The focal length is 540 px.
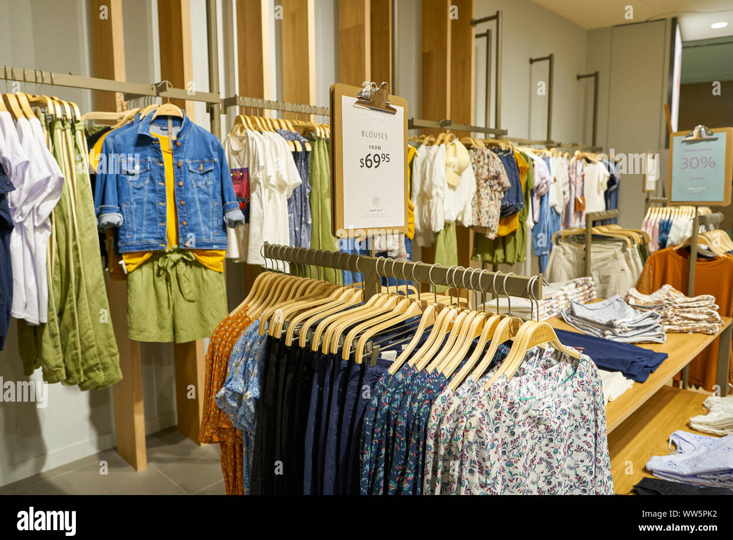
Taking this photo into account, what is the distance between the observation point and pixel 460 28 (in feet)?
16.4

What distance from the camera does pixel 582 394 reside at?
1.30 metres

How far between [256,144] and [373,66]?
1778 mm

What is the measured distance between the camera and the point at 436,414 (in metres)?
1.16

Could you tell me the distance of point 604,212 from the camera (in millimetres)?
3152

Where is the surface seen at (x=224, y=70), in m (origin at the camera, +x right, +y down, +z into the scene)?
(-0.96, -1.34, 3.64)

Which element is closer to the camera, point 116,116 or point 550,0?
point 116,116

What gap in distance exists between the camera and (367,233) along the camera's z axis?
168 centimetres

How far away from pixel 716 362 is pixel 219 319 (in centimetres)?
268

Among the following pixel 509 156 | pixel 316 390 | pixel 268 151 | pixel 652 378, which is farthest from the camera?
pixel 509 156

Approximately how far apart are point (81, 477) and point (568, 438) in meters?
2.77

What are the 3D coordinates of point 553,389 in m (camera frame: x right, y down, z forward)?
(0.44, 0.28, 1.27)

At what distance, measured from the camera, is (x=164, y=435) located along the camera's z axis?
351 centimetres

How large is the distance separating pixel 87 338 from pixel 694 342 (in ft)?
8.87

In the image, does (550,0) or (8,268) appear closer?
(8,268)

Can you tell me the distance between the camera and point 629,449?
6.53ft

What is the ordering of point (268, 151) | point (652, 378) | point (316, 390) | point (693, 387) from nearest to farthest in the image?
point (316, 390), point (652, 378), point (268, 151), point (693, 387)

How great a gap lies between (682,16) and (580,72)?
1.36 meters

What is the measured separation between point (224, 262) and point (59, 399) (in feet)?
4.11

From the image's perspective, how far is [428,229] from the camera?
4.20 metres

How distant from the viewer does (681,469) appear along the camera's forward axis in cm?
177

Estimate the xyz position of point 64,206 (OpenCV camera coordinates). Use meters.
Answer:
(-1.31, -0.27, 2.35)

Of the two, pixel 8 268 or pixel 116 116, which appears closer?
pixel 8 268
